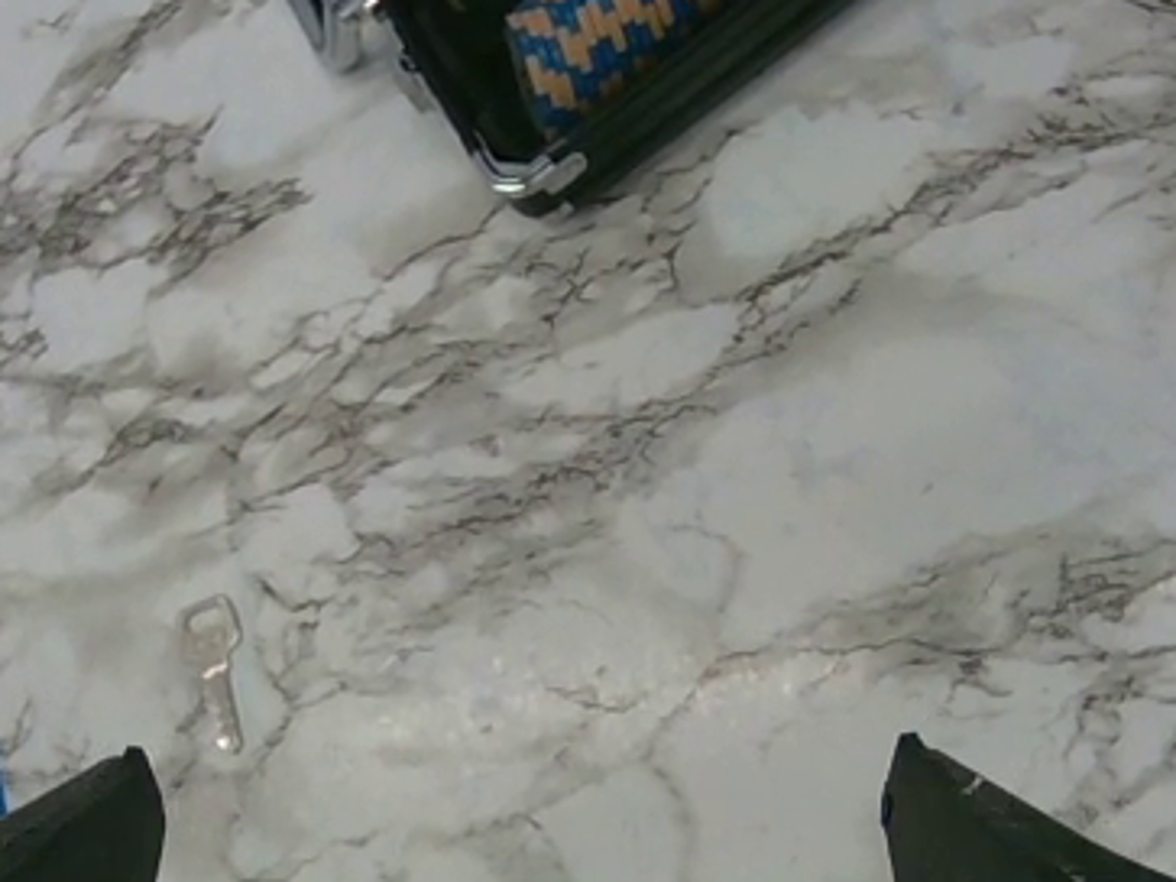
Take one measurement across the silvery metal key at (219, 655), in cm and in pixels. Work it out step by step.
Actual size ≈ 4.7 cm
Endpoints: (204, 602), (242, 733)
Size in the image = √((242 - 204)² + (733 - 602)²) = 136 px
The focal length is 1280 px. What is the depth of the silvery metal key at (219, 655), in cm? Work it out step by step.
Distance from the camera = focal length · actual size / size in the image = 1280 · 4.7 / 136 = 44.2 cm
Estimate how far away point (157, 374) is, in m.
0.45
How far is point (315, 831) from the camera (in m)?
0.41
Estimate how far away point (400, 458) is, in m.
0.41
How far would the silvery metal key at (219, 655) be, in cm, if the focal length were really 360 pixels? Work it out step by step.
Distance from the camera = focal length · actual size / size in the image = 360 · 4.7 / 136 = 12.4 cm
